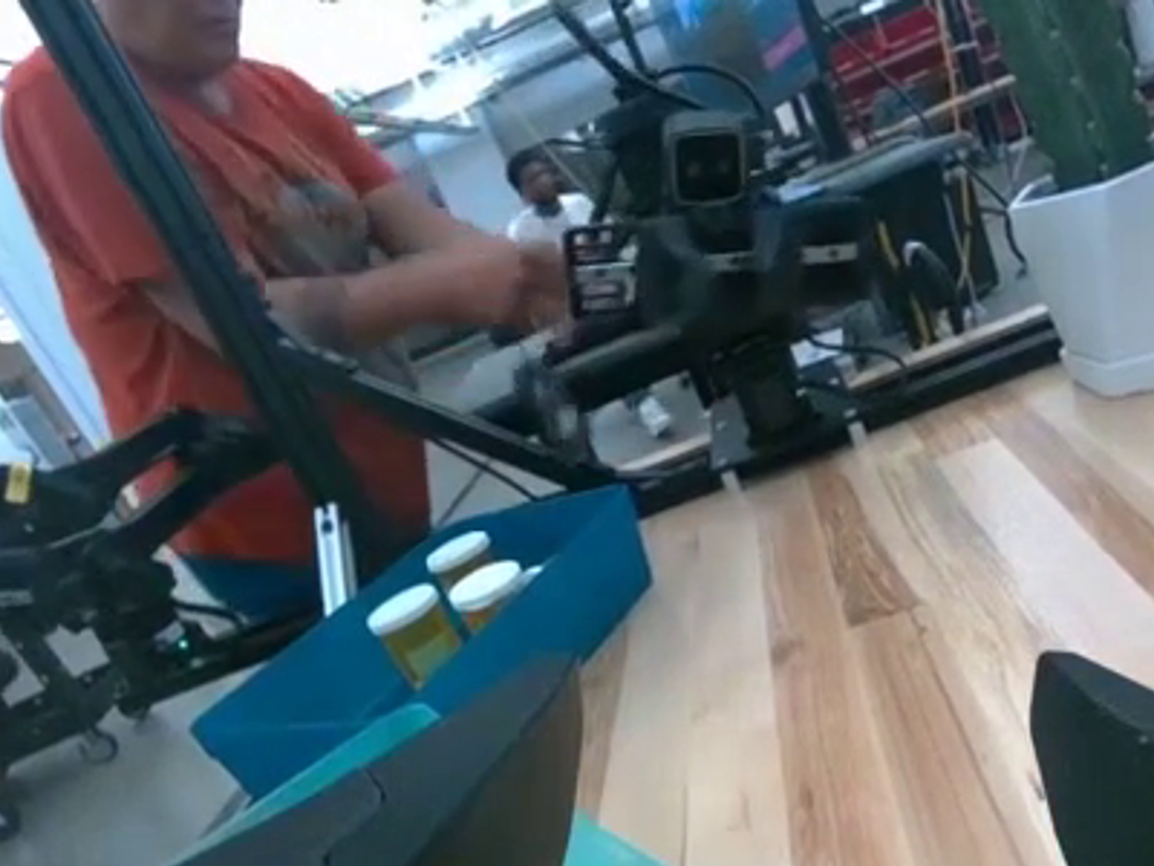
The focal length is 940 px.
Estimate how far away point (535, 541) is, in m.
0.688
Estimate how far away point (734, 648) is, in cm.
52.3
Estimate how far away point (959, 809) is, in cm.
34.3
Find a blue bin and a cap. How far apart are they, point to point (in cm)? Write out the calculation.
Blue bin: at (330, 688), depth ≈ 61.8 cm
Cap: at (405, 607), depth ≈ 57.9 cm
Gap in the image plane ≈ 8.5 cm
Depth gap = 61.8 - 57.9 = 3.9 cm
Straight-line distance = sqrt(gap in the image plane^2 + depth gap^2) = sqrt(8.5^2 + 3.9^2) = 9.4 cm
